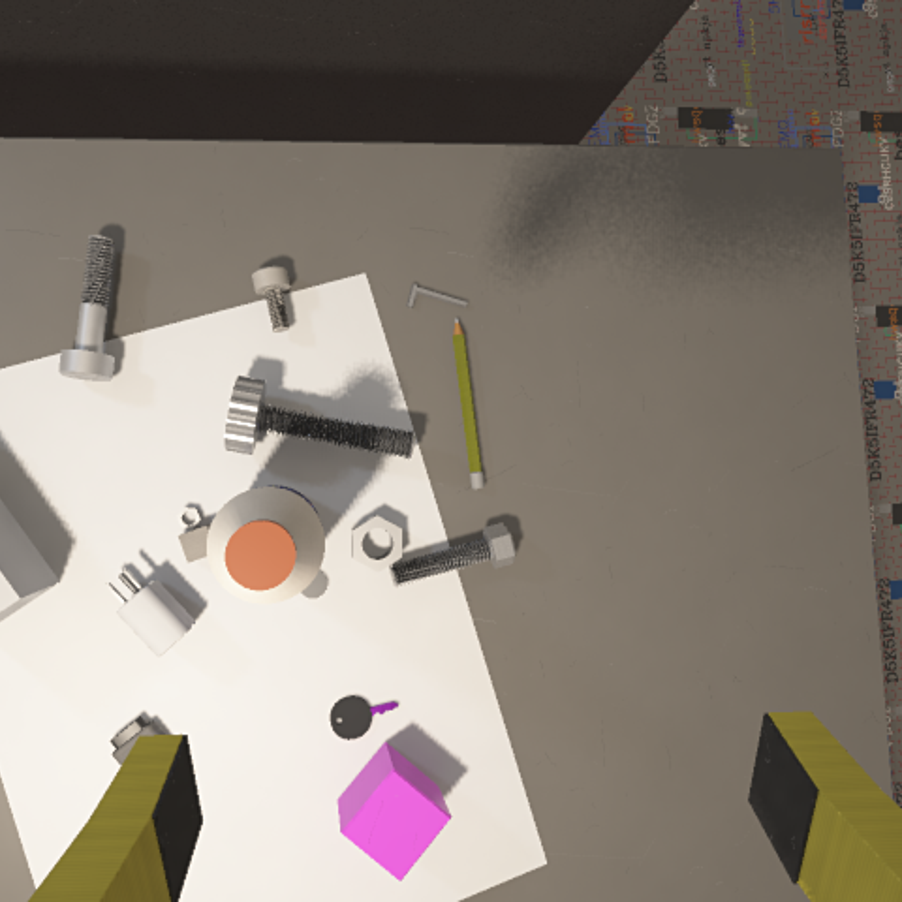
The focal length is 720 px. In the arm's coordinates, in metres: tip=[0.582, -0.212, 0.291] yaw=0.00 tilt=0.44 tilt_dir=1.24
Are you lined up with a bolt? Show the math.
Bolt: pixel (459, 557)
Going straight down, the gripper lands at: (354, 563)
Error right in the picture ≈ 0.067 m
Error up in the picture ≈ 0.003 m
Picture right, in the arm's axes = (cos(yaw), sin(yaw)) = (cos(0.00), sin(0.00)) = (1.000, 0.000)
Picture up, in the arm's axes = (-sin(yaw), cos(yaw)) = (0.000, 1.000)
Move = error right × picture right + error up × picture up = 0.067 × (1.000, 0.000) + 0.003 × (0.000, 1.000) = (0.067, 0.003) m
Target = tip + move = (0.582, -0.212) + (0.067, 0.003) = (0.649, -0.209) m
Distance to move = √(0.067² + 0.003²) = 0.067 m
Lined up (within 0.02 m)? 0.067 ≥ 0.02, so no
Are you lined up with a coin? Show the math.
Coin: pixel (316, 587)
Going straight down, the gripper lands at: (354, 563)
Error right in the picture ≈ -0.026 m
Error up in the picture ≈ -0.014 m
Picture right, in the arm's axes = (cos(yaw), sin(yaw)) = (cos(0.00), sin(0.00)) = (1.000, 0.000)
Picture up, in the arm's axes = (-sin(yaw), cos(yaw)) = (0.000, 1.000)
Move = error right × picture right + error up × picture up = -0.026 × (1.000, 0.000) + (-0.014) × (0.000, 1.000) = (-0.026, -0.014) m
Target = tip + move = (0.582, -0.212) + (-0.026, -0.014) = (0.556, -0.226) m
Distance to move = √((-0.026)² + (-0.014)²) = 0.030 m
Lined up (within 0.02 m)? 0.030 ≥ 0.02, so no
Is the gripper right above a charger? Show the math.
Charger: pixel (153, 613)
Going straight down, the gripper lands at: (354, 563)
Error right in the picture ≈ -0.123 m
Error up in the picture ≈ -0.020 m
Picture right, in the arm's axes = (cos(yaw), sin(yaw)) = (cos(0.00), sin(0.00)) = (1.000, 0.000)
Picture up, in the arm's axes = (-sin(yaw), cos(yaw)) = (0.000, 1.000)
Move = error right × picture right + error up × picture up = -0.123 × (1.000, 0.000) + (-0.020) × (0.000, 1.000) = (-0.123, -0.020) m
Target = tip + move = (0.582, -0.212) + (-0.123, -0.020) = (0.459, -0.232) m
Distance to move = √((-0.123)² + (-0.020)²) = 0.125 m
Lined up (within 0.02 m)? 0.125 ≥ 0.02, so no
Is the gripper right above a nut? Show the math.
Nut: pixel (388, 555)
Going straight down, the gripper lands at: (354, 563)
Error right in the picture ≈ 0.021 m
Error up in the picture ≈ 0.006 m
Picture right, in the arm's axes = (cos(yaw), sin(yaw)) = (cos(0.00), sin(0.00)) = (1.000, 0.000)
Picture up, in the arm's axes = (-sin(yaw), cos(yaw)) = (0.000, 1.000)
Move = error right × picture right + error up × picture up = 0.021 × (1.000, 0.000) + 0.006 × (0.000, 1.000) = (0.021, 0.006) m
Target = tip + move = (0.582, -0.212) + (0.021, 0.006) = (0.603, -0.206) m
Distance to move = √(0.021² + 0.006²) = 0.022 m
Lined up (within 0.02 m)? 0.022 ≥ 0.02, so no
